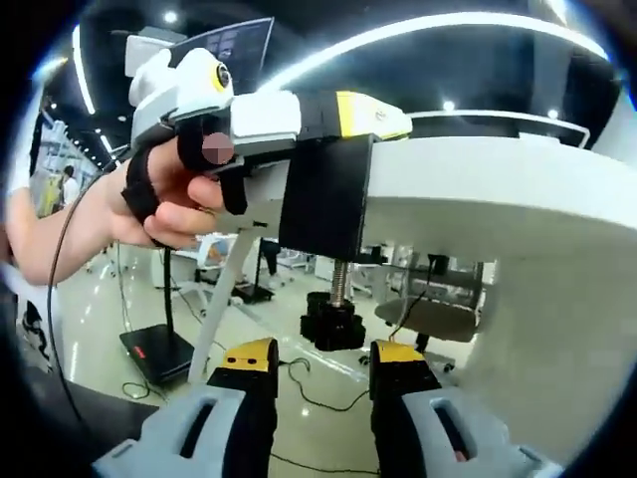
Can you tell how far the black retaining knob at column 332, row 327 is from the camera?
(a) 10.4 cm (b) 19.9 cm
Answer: a
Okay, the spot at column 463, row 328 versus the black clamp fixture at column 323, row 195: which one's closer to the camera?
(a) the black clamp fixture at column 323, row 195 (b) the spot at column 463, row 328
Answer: a
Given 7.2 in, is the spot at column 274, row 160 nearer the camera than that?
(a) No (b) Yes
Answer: b
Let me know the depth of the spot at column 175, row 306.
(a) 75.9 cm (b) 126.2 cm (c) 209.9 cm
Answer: b
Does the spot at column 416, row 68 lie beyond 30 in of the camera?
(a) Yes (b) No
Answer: a
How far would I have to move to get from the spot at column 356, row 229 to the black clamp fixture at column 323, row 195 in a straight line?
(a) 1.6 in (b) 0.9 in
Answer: b
